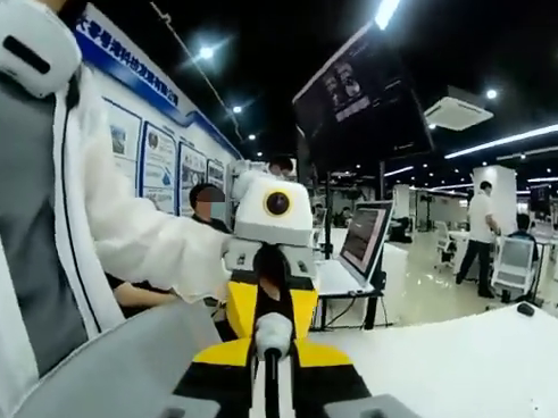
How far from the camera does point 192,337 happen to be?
319 millimetres

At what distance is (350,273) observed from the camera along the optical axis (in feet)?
2.426

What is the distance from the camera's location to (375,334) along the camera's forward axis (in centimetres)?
59.6

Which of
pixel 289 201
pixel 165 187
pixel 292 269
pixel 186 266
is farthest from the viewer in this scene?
pixel 165 187

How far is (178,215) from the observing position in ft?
8.297

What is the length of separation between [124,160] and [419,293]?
3671 millimetres

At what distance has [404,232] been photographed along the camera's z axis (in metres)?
5.037

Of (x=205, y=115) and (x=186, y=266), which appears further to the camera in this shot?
(x=205, y=115)

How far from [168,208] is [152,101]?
1112 mm

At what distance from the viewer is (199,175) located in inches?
123.97

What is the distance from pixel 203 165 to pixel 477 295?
14.377 feet

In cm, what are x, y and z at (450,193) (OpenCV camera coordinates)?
(414.5, -49.3, 473.6)

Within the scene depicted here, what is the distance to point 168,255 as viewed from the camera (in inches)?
12.47

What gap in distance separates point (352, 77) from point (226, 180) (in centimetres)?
400.4

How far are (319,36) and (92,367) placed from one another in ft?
9.126

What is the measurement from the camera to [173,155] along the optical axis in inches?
94.52

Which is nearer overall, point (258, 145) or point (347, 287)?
point (347, 287)

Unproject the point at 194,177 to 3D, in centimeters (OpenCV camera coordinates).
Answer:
(-109.5, -42.6, 299.9)

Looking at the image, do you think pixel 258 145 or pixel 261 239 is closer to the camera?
pixel 261 239

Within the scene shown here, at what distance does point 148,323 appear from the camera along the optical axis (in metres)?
0.256

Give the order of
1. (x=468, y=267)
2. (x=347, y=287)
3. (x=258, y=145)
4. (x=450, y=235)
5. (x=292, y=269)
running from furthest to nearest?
(x=258, y=145) > (x=450, y=235) > (x=468, y=267) > (x=347, y=287) > (x=292, y=269)

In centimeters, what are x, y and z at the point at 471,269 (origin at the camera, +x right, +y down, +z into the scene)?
(321.8, 90.1, 295.5)

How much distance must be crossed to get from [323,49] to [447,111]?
1.813 m
